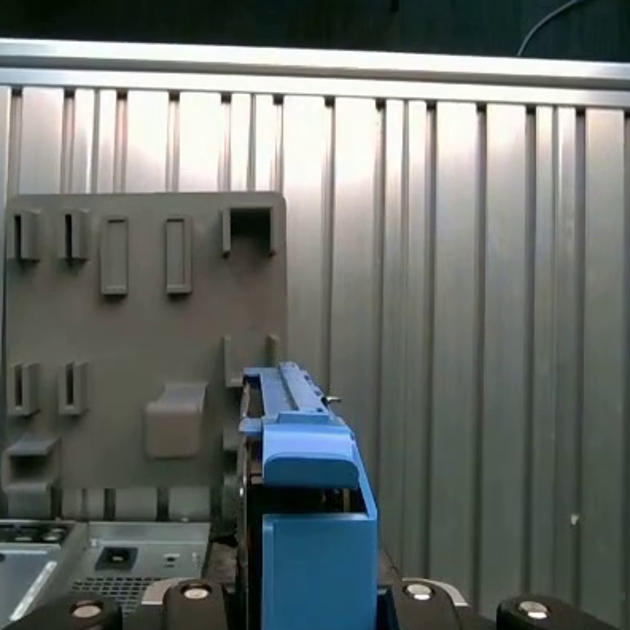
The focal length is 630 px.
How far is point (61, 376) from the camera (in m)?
0.445
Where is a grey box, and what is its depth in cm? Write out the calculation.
Location: (148, 296)
Opposite edges: (144, 194), (144, 490)
Size in pixels = 490 - 194 = 296 px
True size ≈ 21.8 cm
Distance from the camera = focal length · true size / size in pixels = 630 · 21.8 / 296 = 46.4 cm
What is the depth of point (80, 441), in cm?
46.0
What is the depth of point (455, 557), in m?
0.477
